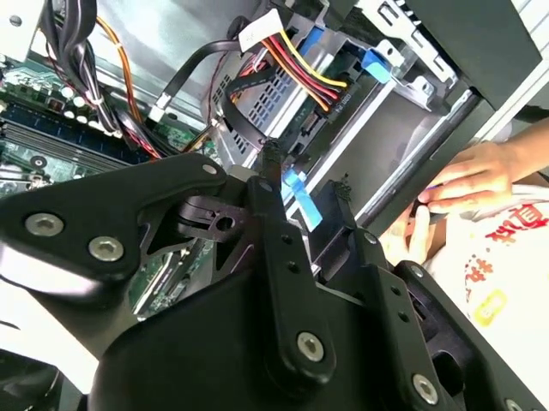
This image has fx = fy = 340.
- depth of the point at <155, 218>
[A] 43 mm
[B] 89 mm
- B
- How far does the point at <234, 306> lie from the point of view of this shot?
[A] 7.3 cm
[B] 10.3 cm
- A
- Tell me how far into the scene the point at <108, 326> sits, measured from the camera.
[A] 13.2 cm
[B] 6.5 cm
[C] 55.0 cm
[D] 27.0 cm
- B
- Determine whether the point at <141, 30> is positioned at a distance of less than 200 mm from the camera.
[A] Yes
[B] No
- B
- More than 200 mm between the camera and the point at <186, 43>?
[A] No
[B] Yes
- B
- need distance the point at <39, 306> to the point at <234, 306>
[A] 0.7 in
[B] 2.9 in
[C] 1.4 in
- C
